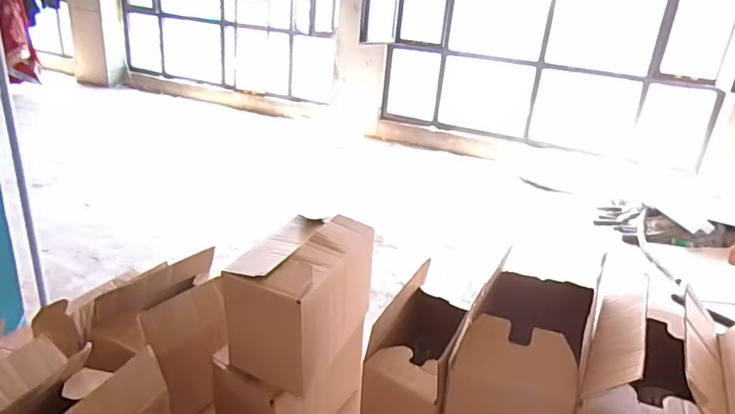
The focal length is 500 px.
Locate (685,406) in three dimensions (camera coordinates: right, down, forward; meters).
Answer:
(0.319, 0.200, 0.491)

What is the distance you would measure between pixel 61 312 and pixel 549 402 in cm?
72.8

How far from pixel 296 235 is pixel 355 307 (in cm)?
15.1

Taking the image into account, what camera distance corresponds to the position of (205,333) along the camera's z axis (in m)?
0.83

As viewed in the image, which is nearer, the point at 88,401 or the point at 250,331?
the point at 88,401

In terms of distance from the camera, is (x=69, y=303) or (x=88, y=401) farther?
(x=69, y=303)

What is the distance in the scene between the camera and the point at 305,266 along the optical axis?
69.1 centimetres

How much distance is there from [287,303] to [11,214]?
93.2 cm

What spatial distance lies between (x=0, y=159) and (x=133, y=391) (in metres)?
0.79

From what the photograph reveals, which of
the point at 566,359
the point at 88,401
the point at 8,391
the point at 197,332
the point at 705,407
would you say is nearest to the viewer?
the point at 705,407

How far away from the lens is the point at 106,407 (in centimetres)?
61.1

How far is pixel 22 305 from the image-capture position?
128.1 centimetres

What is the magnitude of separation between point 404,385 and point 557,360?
175 mm

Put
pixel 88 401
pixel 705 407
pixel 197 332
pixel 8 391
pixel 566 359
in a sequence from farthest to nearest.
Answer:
pixel 197 332 → pixel 8 391 → pixel 88 401 → pixel 566 359 → pixel 705 407

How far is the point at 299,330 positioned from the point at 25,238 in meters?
0.97

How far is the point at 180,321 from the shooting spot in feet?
2.63

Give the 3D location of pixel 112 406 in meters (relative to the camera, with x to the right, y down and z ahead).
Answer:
(-0.304, 0.238, 0.618)

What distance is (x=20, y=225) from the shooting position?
4.050 feet

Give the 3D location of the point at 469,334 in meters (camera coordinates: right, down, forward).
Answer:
(0.113, 0.140, 0.547)

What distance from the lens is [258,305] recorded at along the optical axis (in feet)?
2.19

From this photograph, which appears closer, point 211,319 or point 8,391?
point 8,391

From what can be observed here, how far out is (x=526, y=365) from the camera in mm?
539

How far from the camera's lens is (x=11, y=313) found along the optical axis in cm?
125.0
